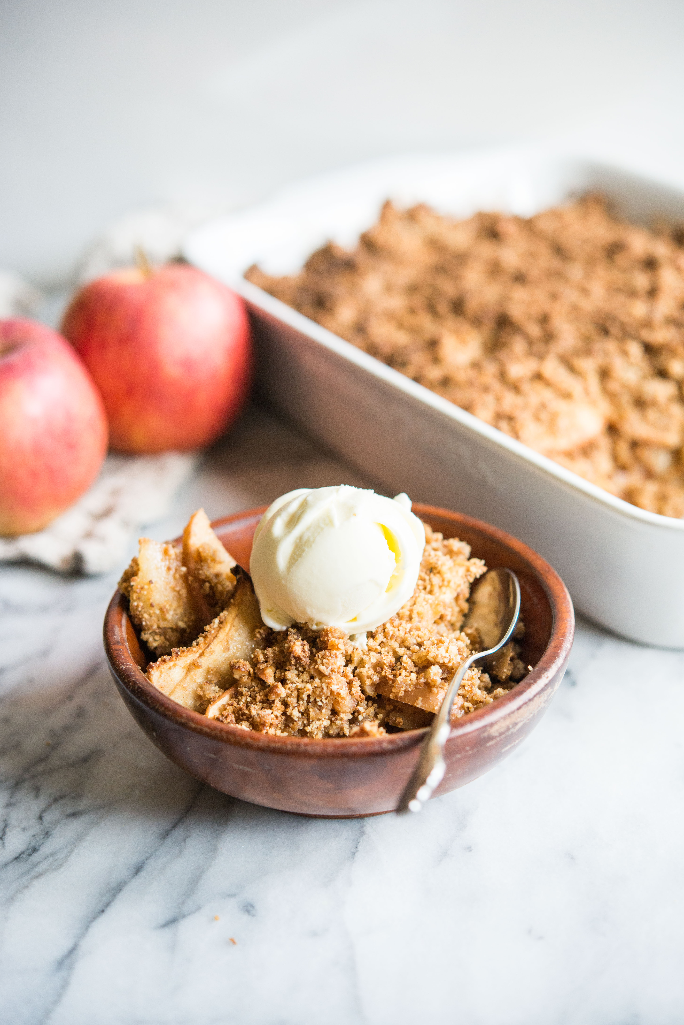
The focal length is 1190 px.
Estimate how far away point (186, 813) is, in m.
0.36
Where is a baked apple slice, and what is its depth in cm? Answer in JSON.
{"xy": [178, 585], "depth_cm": 37.0}
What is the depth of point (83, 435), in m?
0.50
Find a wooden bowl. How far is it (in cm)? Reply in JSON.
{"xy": [346, 757], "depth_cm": 30.8}
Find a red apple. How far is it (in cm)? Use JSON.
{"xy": [164, 354], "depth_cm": 52.3}
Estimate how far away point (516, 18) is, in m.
0.69
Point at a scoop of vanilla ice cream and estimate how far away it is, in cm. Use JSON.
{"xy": [336, 559], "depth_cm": 33.9}
